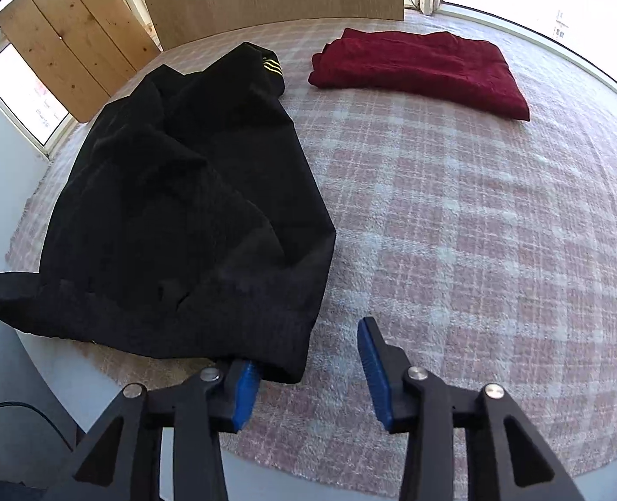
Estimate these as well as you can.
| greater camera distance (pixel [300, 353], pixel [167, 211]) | pixel [167, 211] |
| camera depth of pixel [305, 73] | 258 millimeters |
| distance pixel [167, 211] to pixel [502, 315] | 249 millimeters |
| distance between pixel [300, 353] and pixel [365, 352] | 31 millimeters |
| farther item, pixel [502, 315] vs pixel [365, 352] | pixel [502, 315] |
